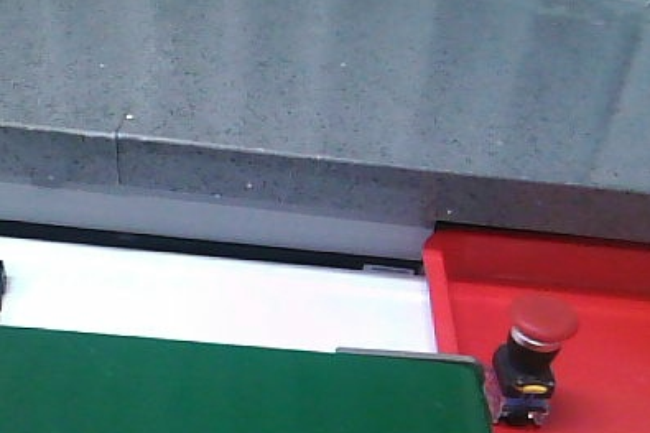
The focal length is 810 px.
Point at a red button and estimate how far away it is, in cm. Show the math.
Pixel: (545, 318)
Endpoints: (512, 319), (576, 319)
Apparent size = 576 − 512 = 64 px
Actual size ≈ 3.5 cm
Distance = focal length × actual size ÷ apparent size = 810 × 3.5 ÷ 64 = 44.3 cm
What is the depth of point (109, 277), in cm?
57.5
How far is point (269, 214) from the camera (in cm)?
58.2
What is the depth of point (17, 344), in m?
0.407
